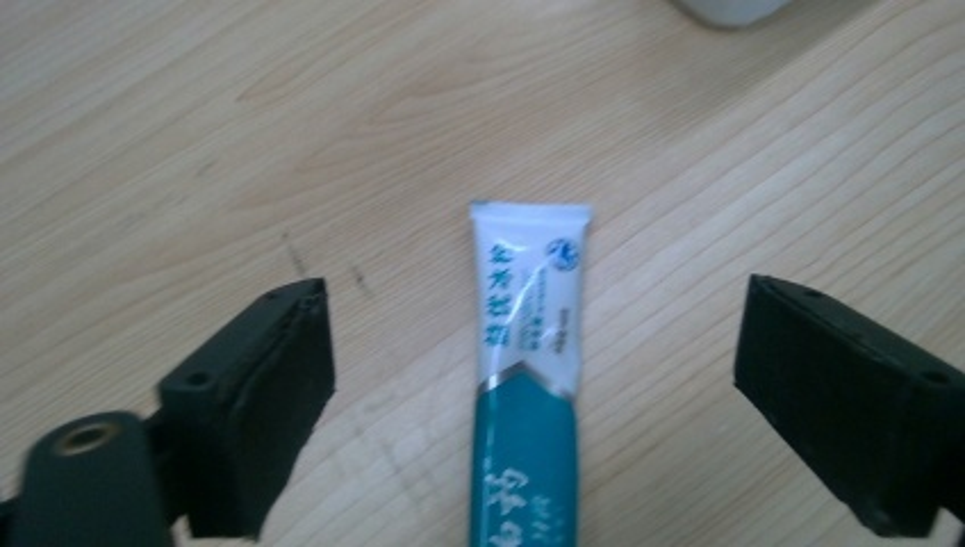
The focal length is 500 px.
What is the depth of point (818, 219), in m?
0.184
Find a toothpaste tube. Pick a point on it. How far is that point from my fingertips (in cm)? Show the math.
Where the fingertips would meet: pixel (525, 306), depth ≈ 11.4 cm
Toothpaste tube: pixel (531, 235), depth ≈ 18.3 cm
Forward = object depth - fingertip depth = 18.3 - 11.4 = 6.9 cm
Right of the fingertips ≈ 0.8 cm
Down from the fingertips ≈ -2.1 cm
Distance = sqrt(forward^2 + right^2 + down^2) = sqrt(6.9^2 + 0.8^2 + (-2.1)^2) = 7.3 cm
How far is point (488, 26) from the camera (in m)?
0.233
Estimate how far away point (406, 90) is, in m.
0.228
